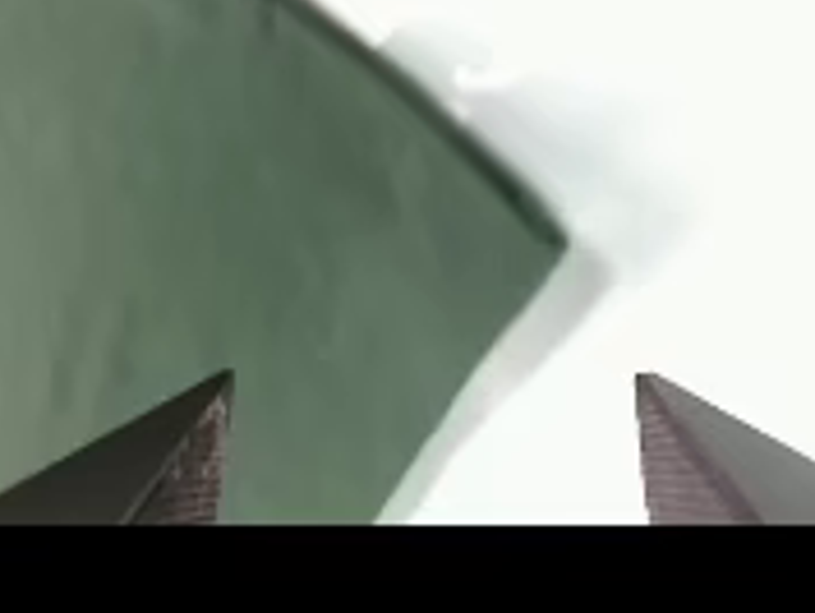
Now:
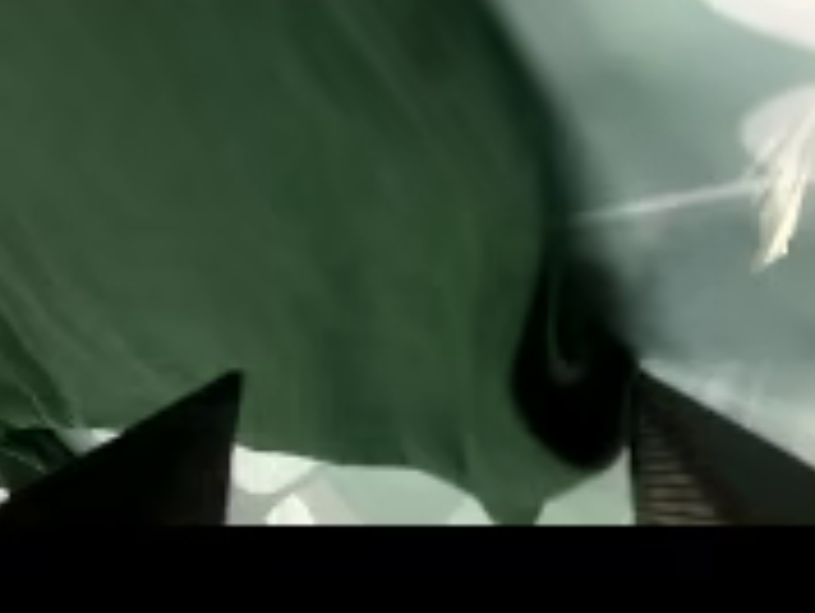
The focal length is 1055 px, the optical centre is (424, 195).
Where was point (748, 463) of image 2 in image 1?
on the gripper
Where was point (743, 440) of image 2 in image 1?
on the gripper
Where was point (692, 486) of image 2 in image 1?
on the gripper
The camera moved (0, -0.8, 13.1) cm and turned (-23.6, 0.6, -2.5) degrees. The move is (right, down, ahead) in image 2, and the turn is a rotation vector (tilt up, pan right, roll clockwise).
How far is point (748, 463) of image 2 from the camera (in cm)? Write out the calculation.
Same point in image 1: it moves with the camera, so can't triangulate
Estimated depth ≈ 15.1 cm
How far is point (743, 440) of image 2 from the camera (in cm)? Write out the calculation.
Same point in image 1: it moves with the camera, so can't triangulate
Estimated depth ≈ 16.0 cm
